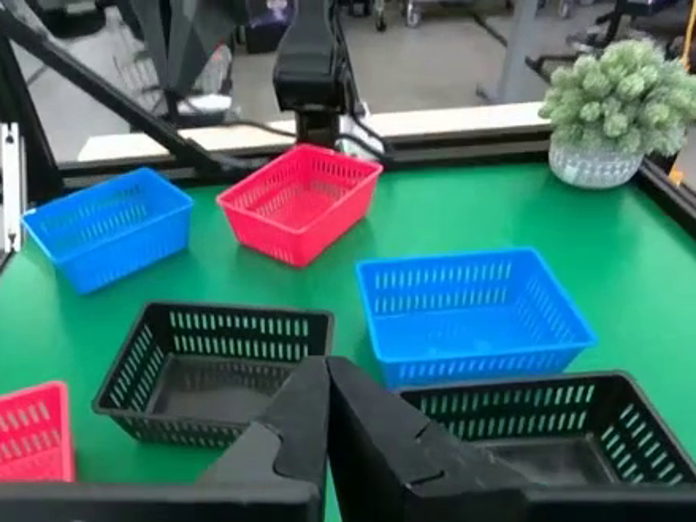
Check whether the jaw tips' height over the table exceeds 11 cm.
yes
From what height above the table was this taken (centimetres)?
32.1 cm
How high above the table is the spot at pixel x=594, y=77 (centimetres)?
12.3 cm
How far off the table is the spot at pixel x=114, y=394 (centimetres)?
4.2 cm
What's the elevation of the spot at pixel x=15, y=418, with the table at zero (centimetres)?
4.0 cm
